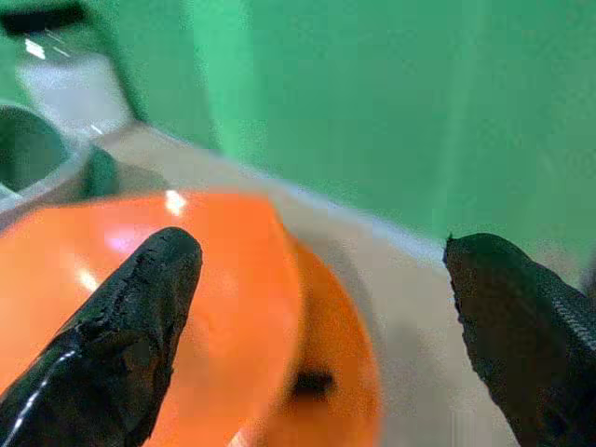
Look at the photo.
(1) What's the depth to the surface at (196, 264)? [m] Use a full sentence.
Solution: The surface at (196, 264) sits 0.092 meters from the camera.
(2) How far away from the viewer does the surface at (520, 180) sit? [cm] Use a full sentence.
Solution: From the lens, the surface at (520, 180) is about 19.6 centimeters away.
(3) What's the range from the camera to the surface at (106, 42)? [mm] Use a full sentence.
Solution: The camera sees the surface at (106, 42) at a depth of 463 millimeters.
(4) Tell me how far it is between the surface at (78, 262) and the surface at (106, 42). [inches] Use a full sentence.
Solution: The actual distance between the surface at (78, 262) and the surface at (106, 42) is close to 14.2 inches.
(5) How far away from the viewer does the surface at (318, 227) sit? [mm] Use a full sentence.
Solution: The distance between the lens and the surface at (318, 227) is 305 millimeters.
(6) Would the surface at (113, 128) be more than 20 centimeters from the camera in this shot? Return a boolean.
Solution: true
